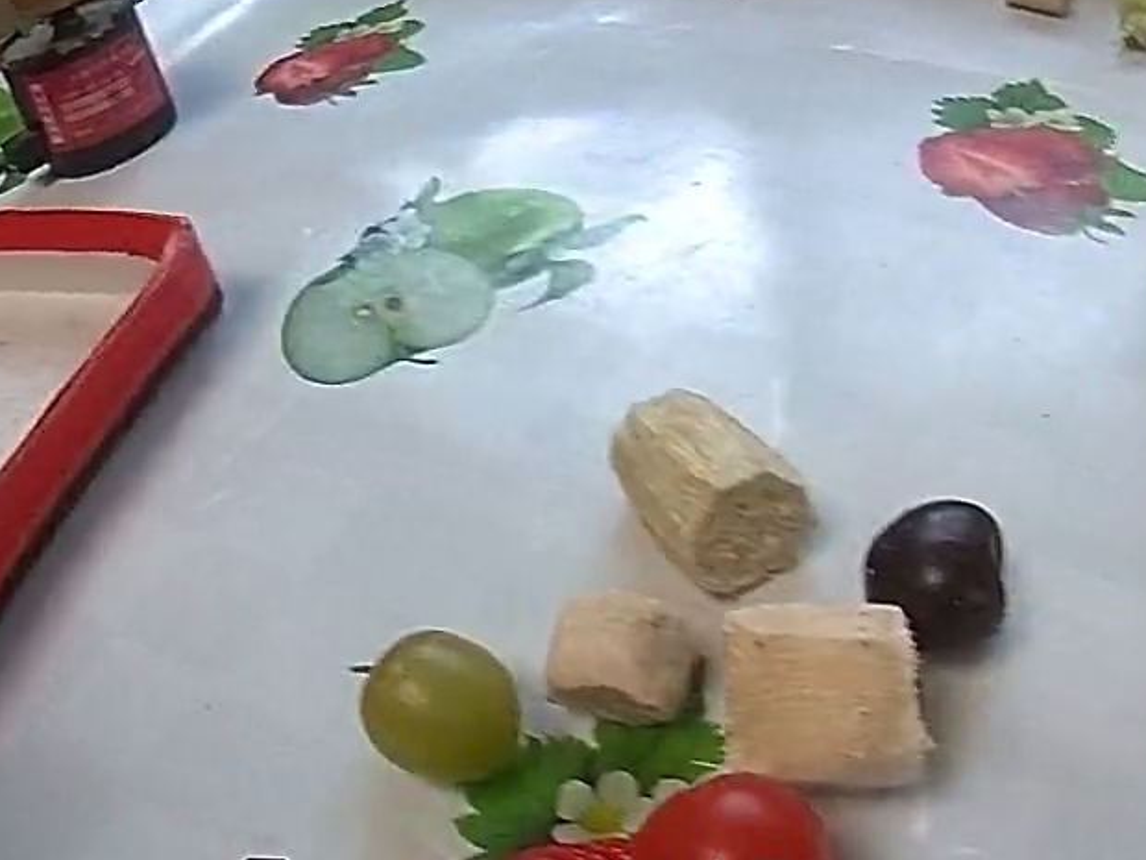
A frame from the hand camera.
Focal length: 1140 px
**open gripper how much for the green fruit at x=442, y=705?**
I'd estimate 3 cm.

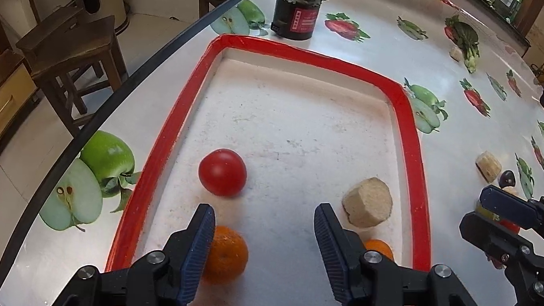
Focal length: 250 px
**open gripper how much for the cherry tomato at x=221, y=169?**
I'd estimate 3 cm.

